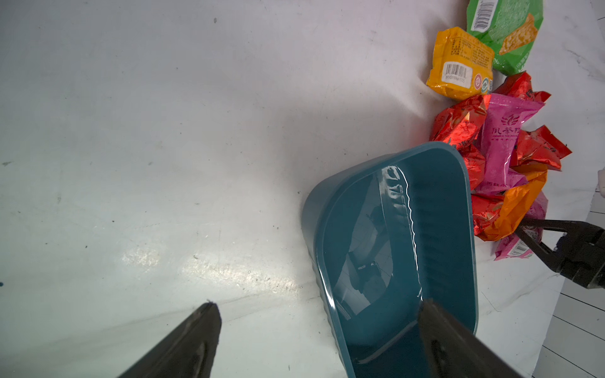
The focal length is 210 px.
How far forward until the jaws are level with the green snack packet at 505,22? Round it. That'd be 22 centimetres.
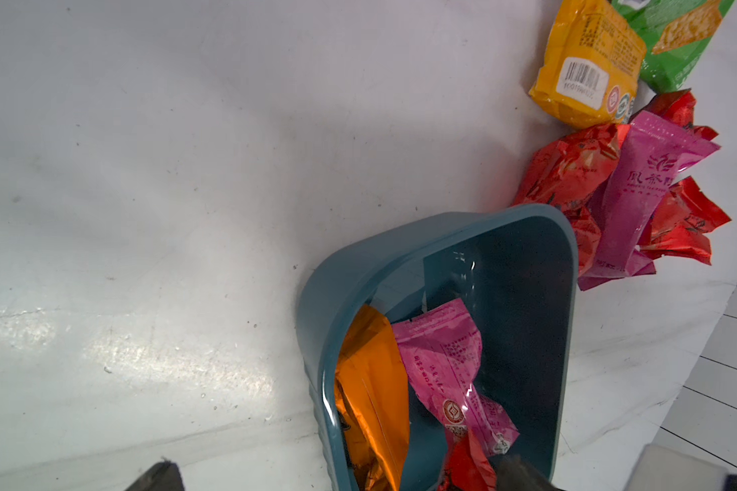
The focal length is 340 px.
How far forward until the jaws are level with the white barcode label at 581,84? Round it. That'd be 17 centimetres.
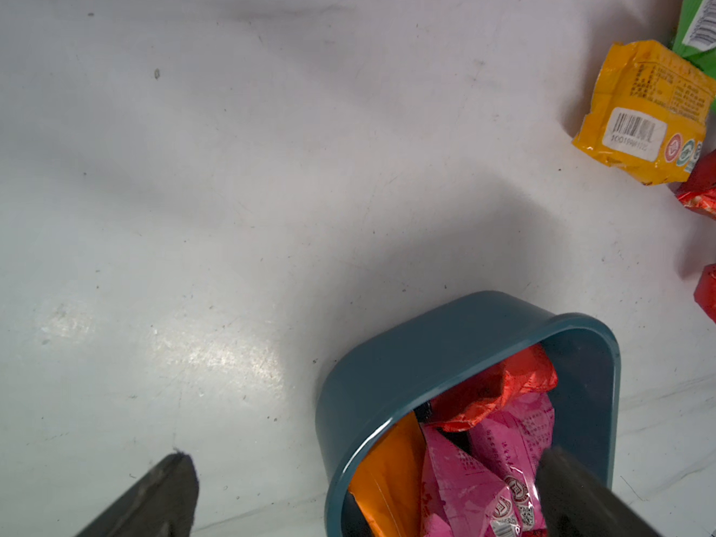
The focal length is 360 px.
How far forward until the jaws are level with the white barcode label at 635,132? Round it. That'd be 14 centimetres.
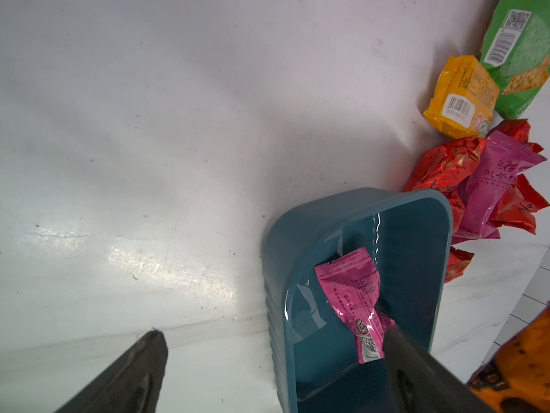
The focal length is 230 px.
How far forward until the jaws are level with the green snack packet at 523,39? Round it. That'd be 19 centimetres.
